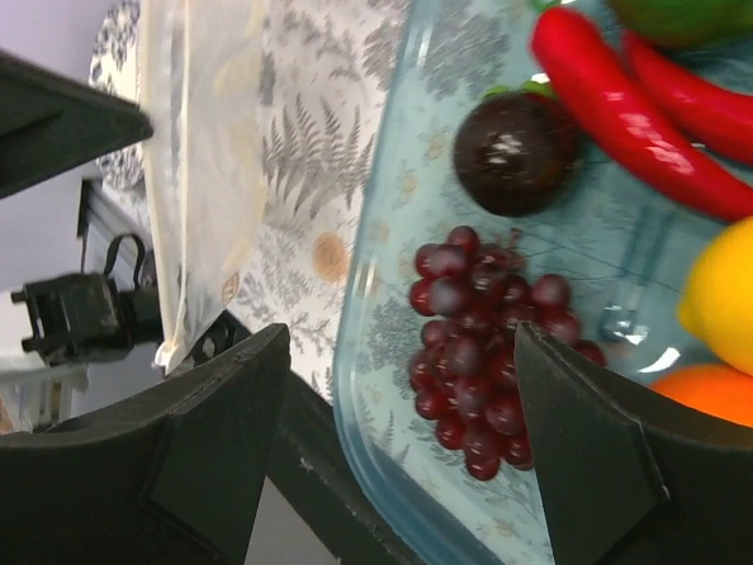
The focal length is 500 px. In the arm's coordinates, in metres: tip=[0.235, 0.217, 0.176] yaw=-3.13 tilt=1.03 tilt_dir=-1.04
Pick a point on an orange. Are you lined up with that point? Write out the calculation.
Orange: at (719, 392)
Spot straight below the gripper: (563, 303)
Gap right in the picture ~ 0.069 m
Gap up in the picture ~ -0.029 m
Picture right, in the arm's axes = (cos(yaw), sin(yaw)) = (cos(-3.13), sin(-3.13)) = (-1.000, -0.012)
Picture up, in the arm's axes = (-sin(yaw), cos(yaw)) = (0.012, -1.000)
Move = gap right * picture right + gap up * picture up = 0.069 * (-1.000, -0.012) + (-0.029) * (0.012, -1.000) = (-0.069, 0.028) m
Target = tip + move = (0.235, 0.217) + (-0.069, 0.028) = (0.166, 0.245) m
Length of the move = sqrt((-0.069)**2 + 0.028**2) = 0.074 m
Lined up (within 0.02 m)? 0.074 >= 0.02, so no
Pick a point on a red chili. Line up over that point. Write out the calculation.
Red chili: at (606, 101)
Spot straight below the gripper: (563, 303)
Gap right in the picture ~ 0.022 m
Gap up in the picture ~ 0.092 m
Picture right, in the arm's axes = (cos(yaw), sin(yaw)) = (cos(-3.13), sin(-3.13)) = (-1.000, -0.012)
Picture up, in the arm's axes = (-sin(yaw), cos(yaw)) = (0.012, -1.000)
Move = gap right * picture right + gap up * picture up = 0.022 * (-1.000, -0.012) + 0.092 * (0.012, -1.000) = (-0.021, -0.092) m
Target = tip + move = (0.235, 0.217) + (-0.021, -0.092) = (0.214, 0.125) m
Length of the move = sqrt((-0.021)**2 + (-0.092)**2) = 0.094 m
Lined up already (within 0.02 m)? 0.094 >= 0.02, so no
